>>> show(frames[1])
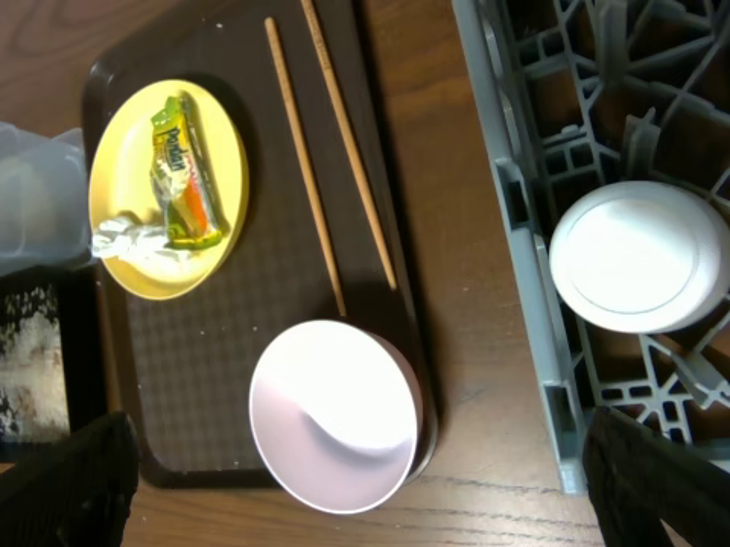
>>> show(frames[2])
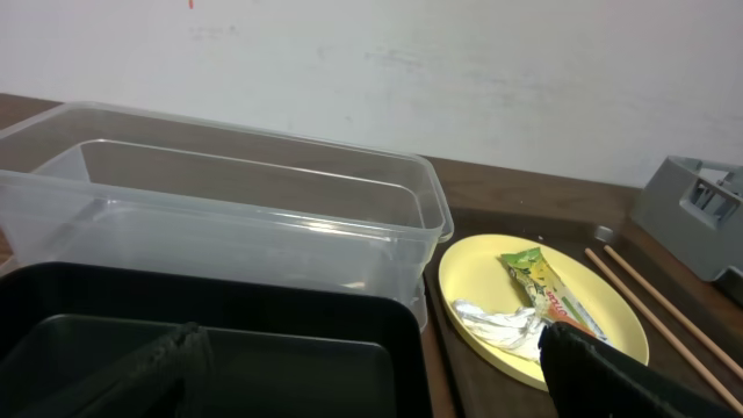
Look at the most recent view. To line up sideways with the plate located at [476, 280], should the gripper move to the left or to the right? Right
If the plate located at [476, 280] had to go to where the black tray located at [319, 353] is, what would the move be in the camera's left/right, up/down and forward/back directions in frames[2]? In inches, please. Left: 5.5 inches, down: 1.4 inches, back: 3.8 inches
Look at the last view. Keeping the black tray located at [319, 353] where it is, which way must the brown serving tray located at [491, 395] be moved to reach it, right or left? Left
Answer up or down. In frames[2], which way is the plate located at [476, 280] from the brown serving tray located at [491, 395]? Up
